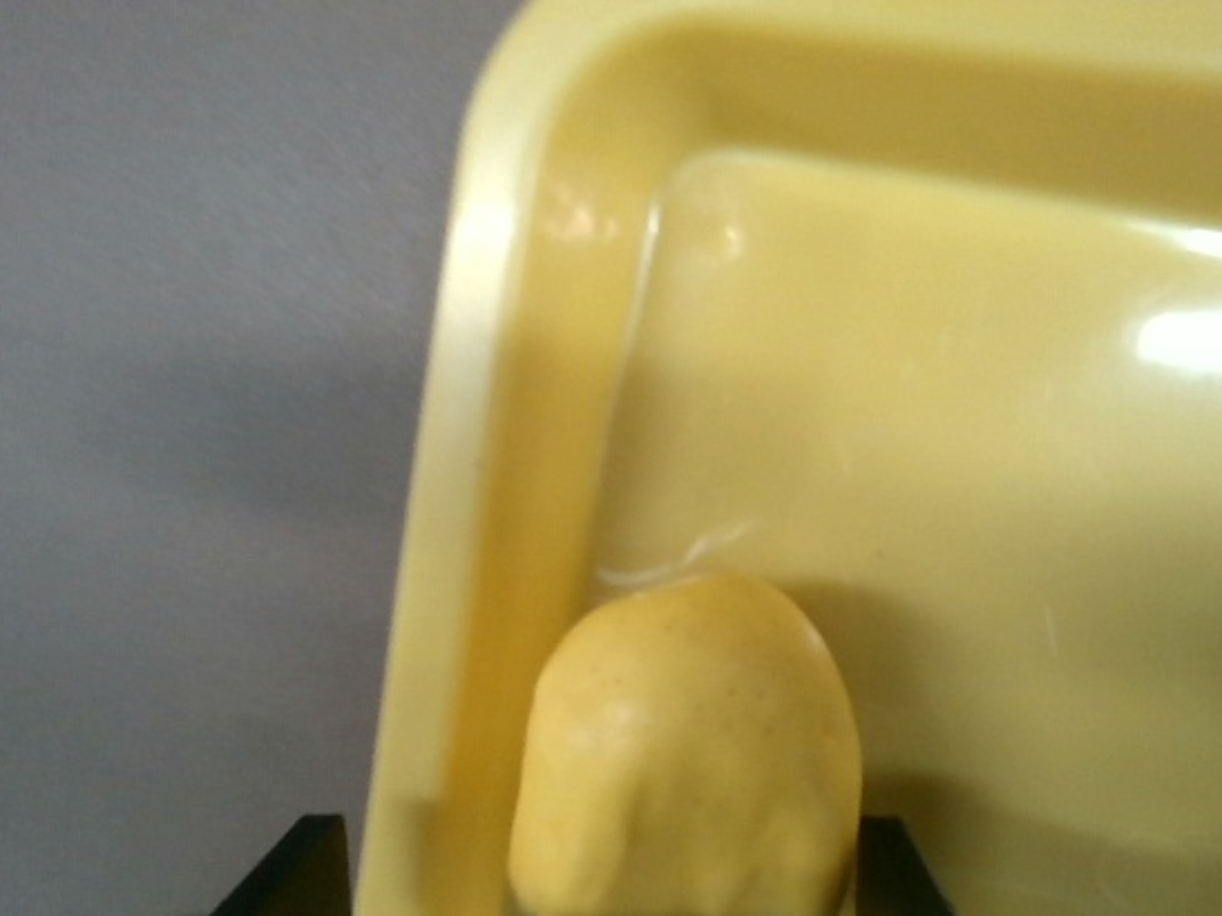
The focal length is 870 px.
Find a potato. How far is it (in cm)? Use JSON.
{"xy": [686, 807], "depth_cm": 13.0}
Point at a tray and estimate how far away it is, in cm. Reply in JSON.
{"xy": [441, 561], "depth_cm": 16.1}
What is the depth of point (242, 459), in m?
0.200
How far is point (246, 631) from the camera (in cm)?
20.8
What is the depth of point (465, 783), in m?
0.176
